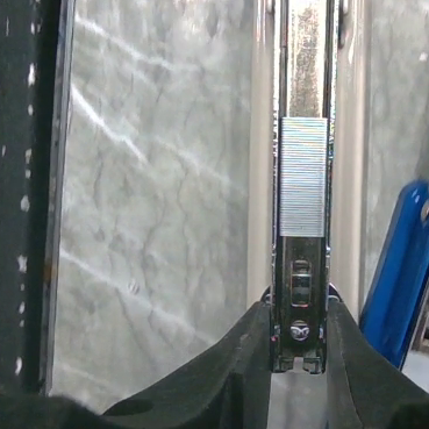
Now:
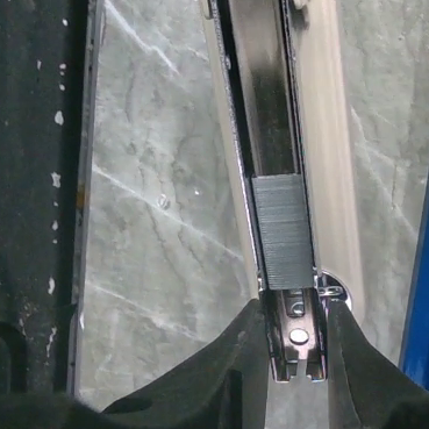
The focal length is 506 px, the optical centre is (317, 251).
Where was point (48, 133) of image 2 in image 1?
[13, 217]
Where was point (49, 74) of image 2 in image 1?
[14, 161]
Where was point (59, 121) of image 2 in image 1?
[25, 206]
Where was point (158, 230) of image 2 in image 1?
[128, 314]
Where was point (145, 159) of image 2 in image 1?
[114, 246]
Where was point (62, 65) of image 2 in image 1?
[28, 152]
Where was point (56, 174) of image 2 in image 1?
[22, 258]
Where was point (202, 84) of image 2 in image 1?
[171, 174]
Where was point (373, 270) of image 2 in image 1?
hidden
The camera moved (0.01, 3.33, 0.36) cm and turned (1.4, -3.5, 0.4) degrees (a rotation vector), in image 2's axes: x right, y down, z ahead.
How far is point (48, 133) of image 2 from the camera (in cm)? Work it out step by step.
Match in image 1: (13, 217)
Lens distortion: small
Without the rotation = (13, 217) rotated by (-1.4, 3.5, -0.4) degrees = (54, 232)
Shift in y = 232 - 133 = 99 px
Pixels from centre = 232 - 251 = -19 px
Depth = (focal length * move down - pixels from centre * move ahead) / shift = (506 * 3.33 - (-19) * 0.36) / 99 = (1684.98 - (-6.84)) / 99 = 1691.82 / 99 = 17.1 cm
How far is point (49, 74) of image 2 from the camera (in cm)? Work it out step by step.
Match in image 1: (14, 161)
Lens distortion: small
Without the rotation = (14, 161) rotated by (-1.4, 3.5, -0.4) degrees = (55, 178)
Shift in y = 178 - 74 = 104 px
Pixels from centre = 178 - 251 = -73 px
Depth = (focal length * move down - pixels from centre * move ahead) / shift = (506 * 3.33 - (-73) * 0.36) / 104 = (1684.98 - (-26.28)) / 104 = 1711.26 / 104 = 16.5 cm
